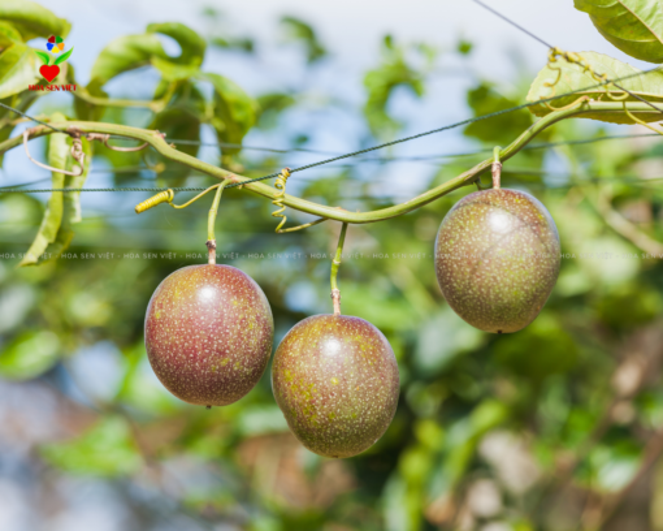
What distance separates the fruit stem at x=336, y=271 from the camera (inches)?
Approx. 15.5 inches.
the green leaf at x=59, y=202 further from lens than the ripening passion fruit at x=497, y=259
Yes.
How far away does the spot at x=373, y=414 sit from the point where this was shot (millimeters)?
Approx. 374 millimeters.
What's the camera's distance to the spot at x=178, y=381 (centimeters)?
Approx. 37.4 centimeters.
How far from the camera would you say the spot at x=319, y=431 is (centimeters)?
Approx. 37.2 centimeters.
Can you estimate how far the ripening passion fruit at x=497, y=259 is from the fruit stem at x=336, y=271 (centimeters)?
Approx. 7.0 centimeters.
